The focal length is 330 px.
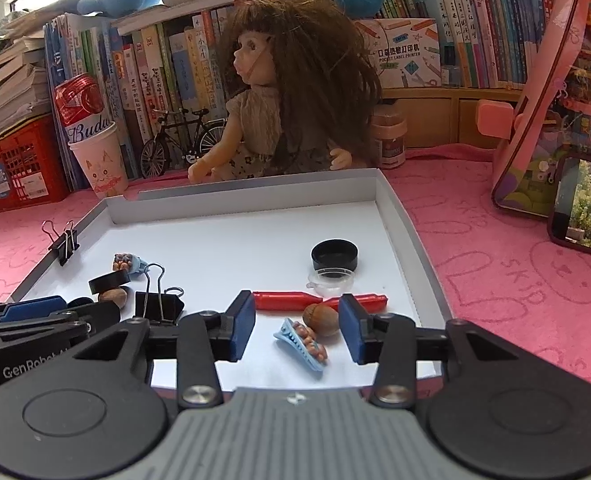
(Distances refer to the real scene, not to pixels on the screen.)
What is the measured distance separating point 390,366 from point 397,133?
35.4cm

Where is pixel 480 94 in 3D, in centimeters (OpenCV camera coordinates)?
(25.8, -19.8, 37.7)

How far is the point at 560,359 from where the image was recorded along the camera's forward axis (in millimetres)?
140

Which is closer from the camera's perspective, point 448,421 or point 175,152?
point 448,421

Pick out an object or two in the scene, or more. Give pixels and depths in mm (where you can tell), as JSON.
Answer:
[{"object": "blue hair clip", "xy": [298, 344], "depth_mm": 172}, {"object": "little clear cup", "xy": [331, 281]}, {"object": "brown nut", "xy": [322, 319], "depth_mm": 184}, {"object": "black cap", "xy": [334, 254], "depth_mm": 242}]

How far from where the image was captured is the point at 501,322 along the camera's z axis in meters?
0.176

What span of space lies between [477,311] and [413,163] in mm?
256

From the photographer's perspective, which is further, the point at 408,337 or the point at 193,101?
the point at 193,101

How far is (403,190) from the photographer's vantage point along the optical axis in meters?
0.341

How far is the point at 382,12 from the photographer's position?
0.367m

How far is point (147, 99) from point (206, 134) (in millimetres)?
117

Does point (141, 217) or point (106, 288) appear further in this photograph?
point (141, 217)

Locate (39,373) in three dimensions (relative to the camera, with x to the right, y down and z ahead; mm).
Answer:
(-56, 30, 52)

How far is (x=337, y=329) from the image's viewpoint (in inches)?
7.29

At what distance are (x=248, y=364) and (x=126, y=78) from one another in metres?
0.461

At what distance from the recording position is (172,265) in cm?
26.7

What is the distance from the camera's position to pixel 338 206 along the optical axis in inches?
12.48

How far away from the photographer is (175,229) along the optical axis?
0.318m
